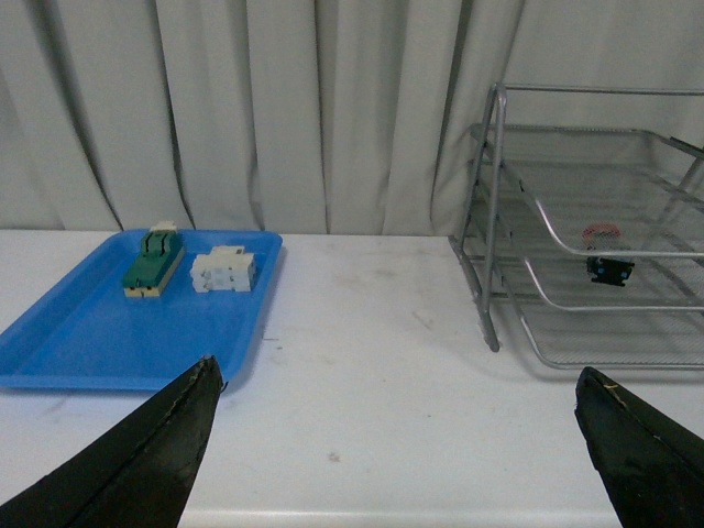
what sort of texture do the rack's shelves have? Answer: they're a fine see-through metal mesh.
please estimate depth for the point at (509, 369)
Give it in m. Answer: 0.474 m.
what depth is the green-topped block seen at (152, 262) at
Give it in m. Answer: 0.591 m.
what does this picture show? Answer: it shows a gripper's view of a white table with a blue tray of small parts on the left and a tiered wire mesh rack on the right.
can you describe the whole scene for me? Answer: a white, slightly scuffed table stands in front of a pale grey curtain. on the left is a blue tray holding a green and cream part and a whitish one, and on the right is a metal mesh rack with a small black and red item in it. two dark gripper fingers poke in from the bottom corners.
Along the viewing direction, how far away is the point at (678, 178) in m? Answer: 0.595 m.
